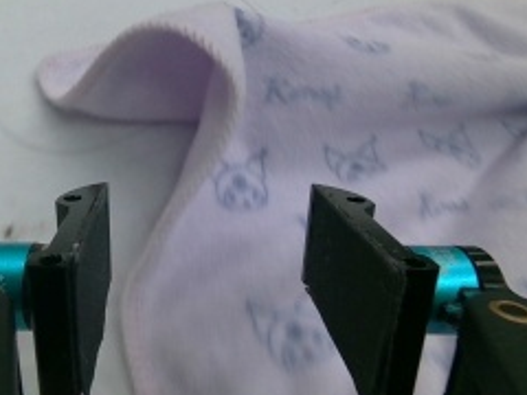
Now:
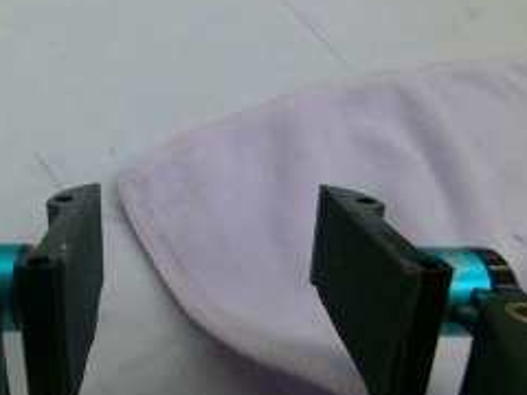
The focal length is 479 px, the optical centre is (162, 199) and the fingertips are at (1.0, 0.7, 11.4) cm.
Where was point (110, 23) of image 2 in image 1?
[50, 0]
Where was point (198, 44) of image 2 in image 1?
[130, 13]
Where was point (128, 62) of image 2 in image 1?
[66, 30]
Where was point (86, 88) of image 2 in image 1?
[29, 53]
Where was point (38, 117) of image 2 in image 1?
out of view
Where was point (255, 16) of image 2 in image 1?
out of view
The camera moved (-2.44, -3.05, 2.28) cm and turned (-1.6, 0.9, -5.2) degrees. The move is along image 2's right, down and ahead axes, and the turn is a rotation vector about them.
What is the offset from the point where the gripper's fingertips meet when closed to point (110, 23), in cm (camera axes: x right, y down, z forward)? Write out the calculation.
Same point in image 1: (50, 0)
Lens distortion: small
Without the rotation = (50, 0) rotated by (1.6, -0.9, 5.2) degrees = (60, -26)
Shift in x = 60 − 110 = -50 px
Pixels from centre = 60 − 162 = -102 px
Depth = (focal length × move right − pixels from centre × move ahead) / shift = (479 × (-2.44) − (-102) × 2.28) / (-50) = (-1168.76 − (-232.56)) / (-50) = -936.2 / (-50) = 18.7 cm
Right of the camera = (x − centre x) × depth / focal length = (110 − 162) × 18.7 / 479 = -2.0 cm
Down from the camera = (y − centre y) × depth / focal length = (23 − 199) × 18.7 / 479 = -6.9 cm
From the fingertips = (right, down, depth) − fingertips = (-2.0, -6.9, 18.7) − (1.0, 0.7, 11.4) = (-3.0, -7.6, 7.3) cm
Between the fingers? no
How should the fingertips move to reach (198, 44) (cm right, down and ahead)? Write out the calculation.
Same point in image 1: (130, 13)
Lens distortion: small
Without the rotation = (130, 13) rotated by (1.6, -0.9, 5.2) degrees = (140, -5)
Shift in x = 140 − 198 = -58 px
Pixels from centre = 140 − 162 = -22 px
Depth = (focal length × move right − pixels from centre × move ahead) / shift = (479 × (-2.44) − (-22) × 2.28) / (-58) = (-1168.76 − (-50.16)) / (-58) = -1118.6 / (-58) = 19.3 cm
Right of the camera = (x − centre x) × depth / focal length = (198 − 162) × 19.3 / 479 = 1.5 cm
Down from the camera = (y − centre y) × depth / focal length = (44 − 199) × 19.3 / 479 = -6.2 cm
From the fingertips = (right, down, depth) − fingertips = (1.5, -6.2, 19.3) − (1.0, 0.7, 11.4) = (0.5, -6.9, 7.9) cm
Between the fingers? no
